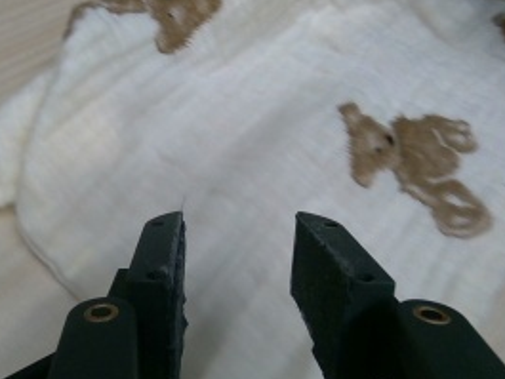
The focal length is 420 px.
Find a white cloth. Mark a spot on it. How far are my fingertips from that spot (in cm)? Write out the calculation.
Where the fingertips would meet: at (239, 248), depth ≈ 11.4 cm
White cloth: at (143, 134), depth ≈ 17.7 cm
Forward = object depth - fingertip depth = 17.7 - 11.4 = 6.3 cm
Right of the fingertips ≈ -3.5 cm
Down from the fingertips ≈ -4.5 cm
Straight-line distance = sqrt(forward^2 + right^2 + down^2) = sqrt(6.3^2 + (-3.5)^2 + (-4.5)^2) = 8.5 cm
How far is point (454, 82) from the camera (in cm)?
21.6
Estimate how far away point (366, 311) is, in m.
0.074
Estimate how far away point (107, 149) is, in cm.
17.1
